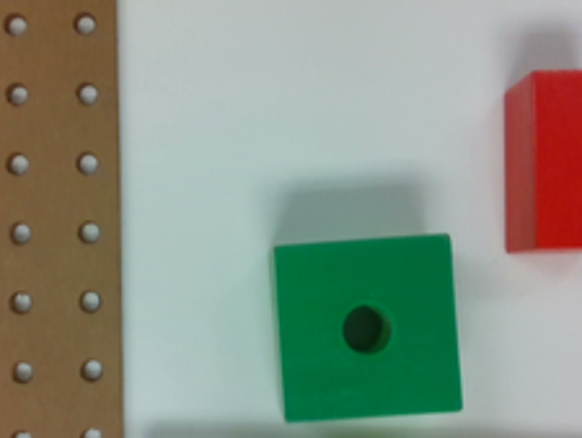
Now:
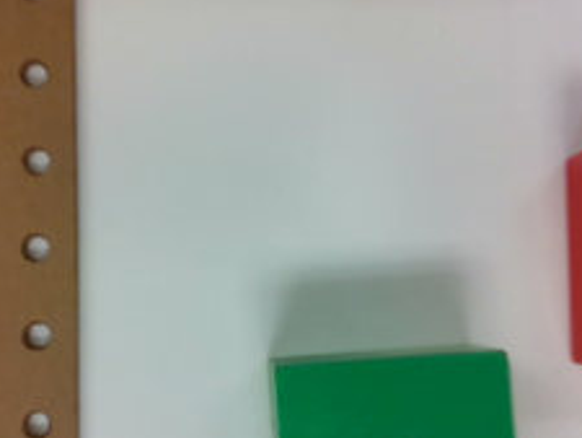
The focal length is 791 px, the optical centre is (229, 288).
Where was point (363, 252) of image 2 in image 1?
[343, 167]
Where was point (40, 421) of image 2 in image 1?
[92, 299]
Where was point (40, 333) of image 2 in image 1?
[91, 231]
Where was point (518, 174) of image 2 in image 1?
[466, 105]
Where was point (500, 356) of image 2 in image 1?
[445, 238]
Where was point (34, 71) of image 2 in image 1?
[86, 25]
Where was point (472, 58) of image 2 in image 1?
[430, 13]
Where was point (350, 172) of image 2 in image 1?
[333, 104]
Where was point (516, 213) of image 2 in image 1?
[464, 136]
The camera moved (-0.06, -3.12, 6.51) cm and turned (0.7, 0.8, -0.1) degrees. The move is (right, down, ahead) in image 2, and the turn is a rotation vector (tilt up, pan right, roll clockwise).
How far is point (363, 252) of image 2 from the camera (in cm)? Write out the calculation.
Same point in image 1: (343, 167)
Lens distortion: small
With the camera's turn undone = (343, 167) rotated by (-0.7, -0.8, 0.1) degrees = (332, 177)
Parallax in y = 177 − 252 = -75 px
Pixels from centre = 177 − 288 = -111 px
Depth = (focal length × move down − pixels from centre × move ahead) / parallax = (791 × (-3.12) − (-111) × 6.51) / (-75) = (-2467.92 − (-722.61)) / (-75) = -1745.31 / (-75) = 23.3 cm
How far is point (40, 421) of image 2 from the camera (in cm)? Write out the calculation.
Same point in image 1: (92, 299)
Lens distortion: small
With the camera's turn undone = (92, 299) rotated by (-0.7, -0.8, 0.1) degrees = (81, 308)
Parallax in y = 308 − 421 = -113 px
Pixels from centre = 308 − 288 = 20 px
Depth = (focal length × move down − pixels from centre × move ahead) / parallax = (791 × (-3.12) − 20 × 6.51) / (-113) = (-2467.92 − 130.2) / (-113) = -2598.12 / (-113) = 23.0 cm
